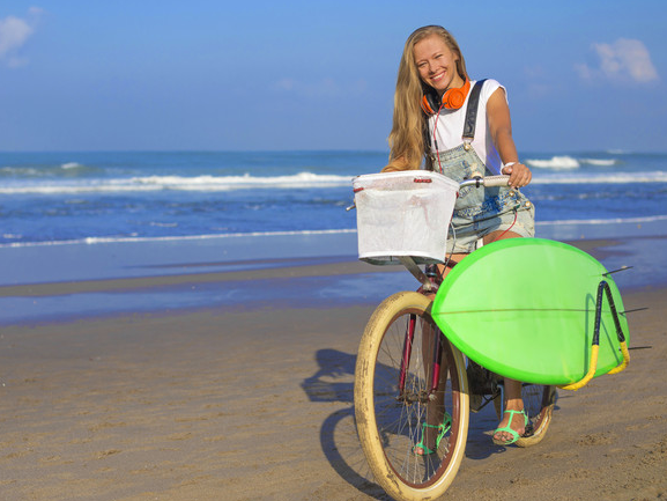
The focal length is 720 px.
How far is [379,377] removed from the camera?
3.63 meters

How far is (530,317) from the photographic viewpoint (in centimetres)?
289

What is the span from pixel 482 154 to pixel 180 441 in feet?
7.19

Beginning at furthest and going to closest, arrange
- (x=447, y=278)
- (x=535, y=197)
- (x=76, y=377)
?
(x=535, y=197) > (x=76, y=377) > (x=447, y=278)

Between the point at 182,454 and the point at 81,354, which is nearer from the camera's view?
the point at 182,454

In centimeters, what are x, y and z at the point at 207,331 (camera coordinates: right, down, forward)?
(-116, 74, 664)

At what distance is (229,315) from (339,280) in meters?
2.19

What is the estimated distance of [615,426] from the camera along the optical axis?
3.93 meters

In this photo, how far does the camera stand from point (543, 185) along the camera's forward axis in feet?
97.9

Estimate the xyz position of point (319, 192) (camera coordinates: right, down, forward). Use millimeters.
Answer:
(-510, -2120, 26546)

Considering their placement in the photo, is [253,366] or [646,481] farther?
[253,366]

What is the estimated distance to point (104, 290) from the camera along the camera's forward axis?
8.62 metres

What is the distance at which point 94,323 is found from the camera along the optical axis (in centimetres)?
699

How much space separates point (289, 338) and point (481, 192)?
3.43 meters

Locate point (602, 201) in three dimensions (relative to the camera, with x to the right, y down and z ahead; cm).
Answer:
(808, -146, 2191)

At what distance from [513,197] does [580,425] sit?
1.47 m

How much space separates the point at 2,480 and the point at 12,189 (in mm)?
25417

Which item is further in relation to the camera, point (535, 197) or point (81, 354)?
point (535, 197)

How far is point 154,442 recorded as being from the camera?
154 inches

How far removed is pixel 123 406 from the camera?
15.0ft

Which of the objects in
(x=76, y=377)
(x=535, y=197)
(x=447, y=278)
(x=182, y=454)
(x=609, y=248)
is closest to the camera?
(x=447, y=278)

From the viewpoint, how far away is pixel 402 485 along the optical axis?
283 centimetres

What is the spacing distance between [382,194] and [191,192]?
2485 centimetres
